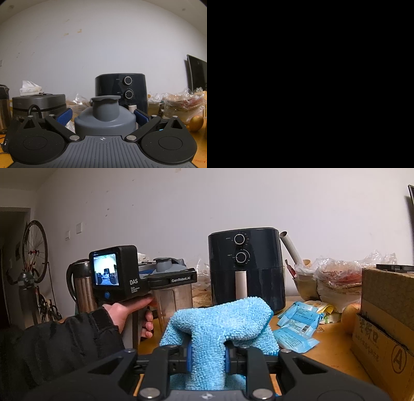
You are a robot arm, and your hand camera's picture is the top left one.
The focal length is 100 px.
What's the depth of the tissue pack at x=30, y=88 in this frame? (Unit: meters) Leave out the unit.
0.375
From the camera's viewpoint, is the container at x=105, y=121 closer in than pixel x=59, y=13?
yes
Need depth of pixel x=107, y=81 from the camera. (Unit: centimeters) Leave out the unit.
40.6
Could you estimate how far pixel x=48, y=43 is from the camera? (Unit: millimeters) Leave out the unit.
812
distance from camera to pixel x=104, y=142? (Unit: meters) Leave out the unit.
0.057
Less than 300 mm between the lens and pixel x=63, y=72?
no
